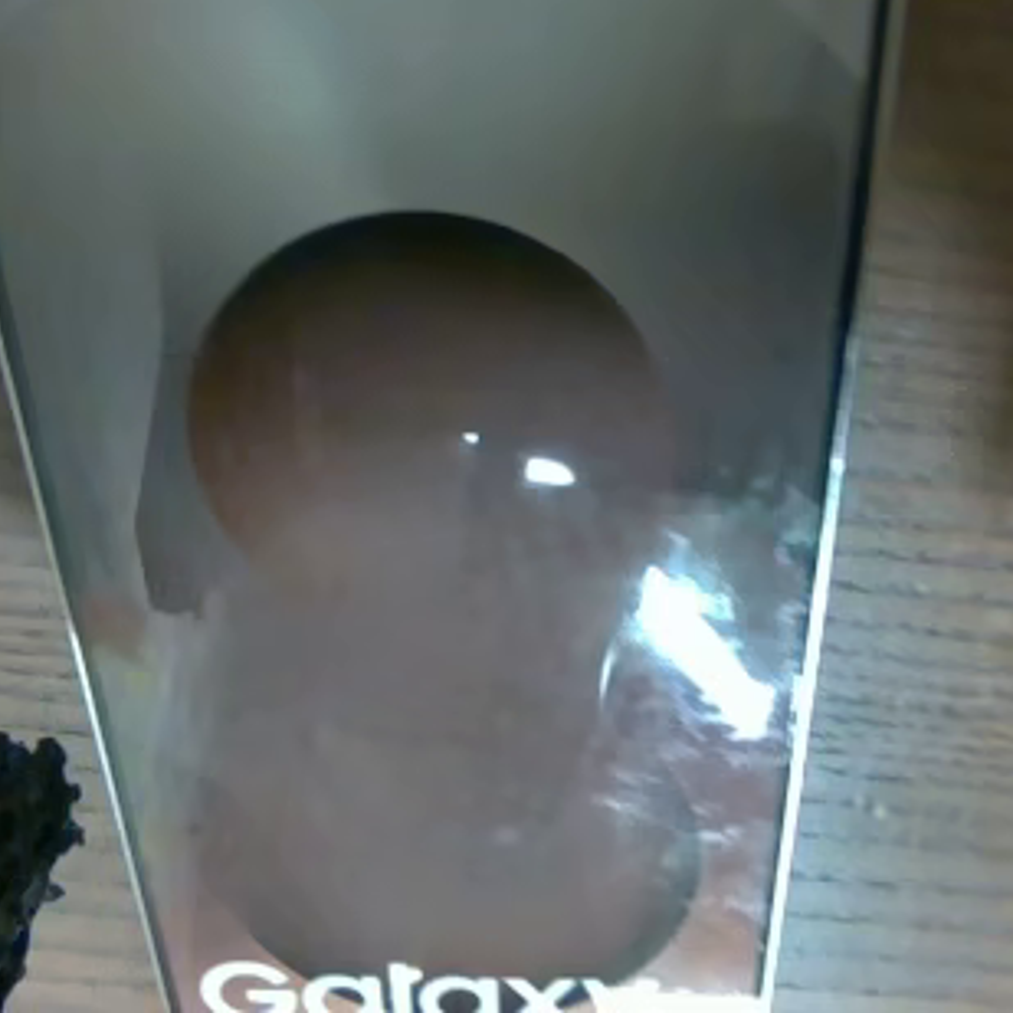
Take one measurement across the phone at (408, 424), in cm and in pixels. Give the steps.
Physical size ~ 7.8 cm
Edge pixels: (21, 424), (840, 424)
Size in the image = 840 - 21 = 819 px
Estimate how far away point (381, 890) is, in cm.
12.7
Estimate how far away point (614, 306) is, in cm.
9.6
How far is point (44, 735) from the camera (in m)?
0.128
